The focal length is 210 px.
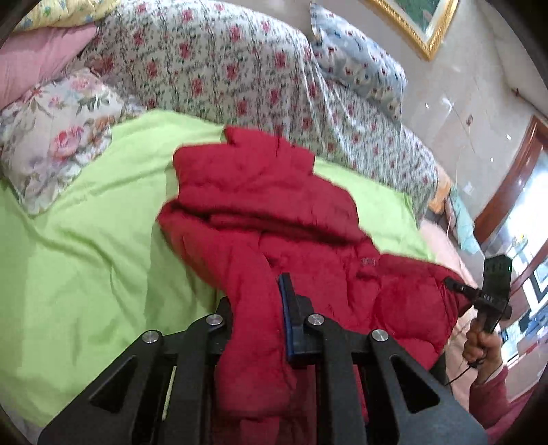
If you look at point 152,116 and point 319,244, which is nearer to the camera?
point 319,244

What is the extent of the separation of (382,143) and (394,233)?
0.426 m

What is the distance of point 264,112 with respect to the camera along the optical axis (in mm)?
576

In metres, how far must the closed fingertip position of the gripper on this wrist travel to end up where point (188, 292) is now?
0.169

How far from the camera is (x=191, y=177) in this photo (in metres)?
0.331

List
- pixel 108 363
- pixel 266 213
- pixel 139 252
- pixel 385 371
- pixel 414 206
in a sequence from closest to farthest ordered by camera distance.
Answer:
pixel 385 371, pixel 108 363, pixel 139 252, pixel 266 213, pixel 414 206

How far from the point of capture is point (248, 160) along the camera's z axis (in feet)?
1.265

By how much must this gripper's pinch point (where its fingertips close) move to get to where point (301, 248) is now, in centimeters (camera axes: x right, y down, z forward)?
(6.3, 0.6, 22.1)

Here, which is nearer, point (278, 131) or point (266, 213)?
point (266, 213)

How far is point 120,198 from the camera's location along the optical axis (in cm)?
30.3

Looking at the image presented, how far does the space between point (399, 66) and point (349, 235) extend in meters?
0.817

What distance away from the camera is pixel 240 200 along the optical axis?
33.1 centimetres

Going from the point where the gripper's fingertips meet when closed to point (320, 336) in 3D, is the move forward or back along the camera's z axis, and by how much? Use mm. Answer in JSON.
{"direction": "back", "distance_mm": 59}

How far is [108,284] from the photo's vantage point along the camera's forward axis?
0.213m

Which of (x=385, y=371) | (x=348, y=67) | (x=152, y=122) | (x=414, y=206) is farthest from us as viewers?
(x=414, y=206)

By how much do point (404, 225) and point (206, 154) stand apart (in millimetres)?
815

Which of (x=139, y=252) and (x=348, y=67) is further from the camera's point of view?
(x=348, y=67)

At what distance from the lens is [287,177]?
406 millimetres

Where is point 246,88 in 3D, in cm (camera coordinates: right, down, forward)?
(-5.1, -38.2, 50.4)

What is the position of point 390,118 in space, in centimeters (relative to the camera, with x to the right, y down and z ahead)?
(56.5, -47.4, 73.5)

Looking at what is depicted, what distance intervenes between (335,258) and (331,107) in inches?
20.84

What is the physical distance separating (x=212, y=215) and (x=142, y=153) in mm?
242

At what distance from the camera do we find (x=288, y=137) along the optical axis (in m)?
0.660

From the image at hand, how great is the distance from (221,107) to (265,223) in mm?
407

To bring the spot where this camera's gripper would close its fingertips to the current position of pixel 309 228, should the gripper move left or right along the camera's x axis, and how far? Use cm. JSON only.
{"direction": "right", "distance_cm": 7.8}

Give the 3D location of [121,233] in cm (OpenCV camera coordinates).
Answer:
(-21.2, 1.3, 26.4)

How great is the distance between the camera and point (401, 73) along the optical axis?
0.571 m
